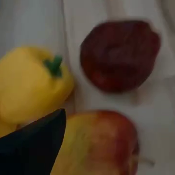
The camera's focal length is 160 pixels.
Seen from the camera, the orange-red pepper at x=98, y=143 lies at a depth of 11.4 cm.
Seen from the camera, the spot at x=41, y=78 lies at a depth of 16.1 cm.
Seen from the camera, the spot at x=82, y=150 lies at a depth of 11.9 cm.
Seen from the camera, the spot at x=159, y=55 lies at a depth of 18.5 cm.
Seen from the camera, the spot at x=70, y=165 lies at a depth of 12.1 cm.
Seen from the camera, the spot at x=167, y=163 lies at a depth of 15.0 cm.
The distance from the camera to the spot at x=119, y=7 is 22.8 cm.
